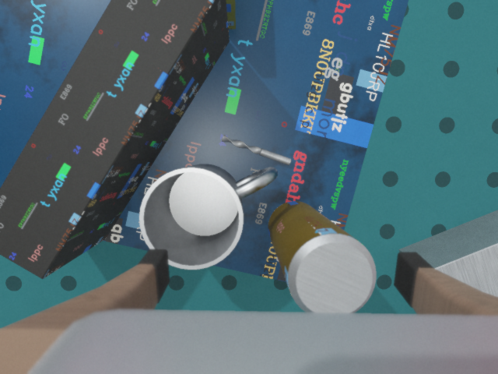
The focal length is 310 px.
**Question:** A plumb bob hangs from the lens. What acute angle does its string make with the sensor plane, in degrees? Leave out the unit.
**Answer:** 84

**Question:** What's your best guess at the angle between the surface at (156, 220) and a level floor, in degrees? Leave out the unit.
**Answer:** 90

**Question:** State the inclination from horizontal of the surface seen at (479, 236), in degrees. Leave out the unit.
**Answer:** 90

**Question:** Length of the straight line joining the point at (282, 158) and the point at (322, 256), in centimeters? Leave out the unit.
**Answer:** 13.8

